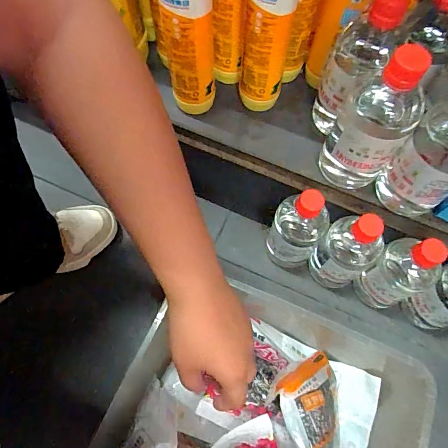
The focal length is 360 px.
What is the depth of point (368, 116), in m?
0.328
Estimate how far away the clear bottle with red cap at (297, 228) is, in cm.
49.3
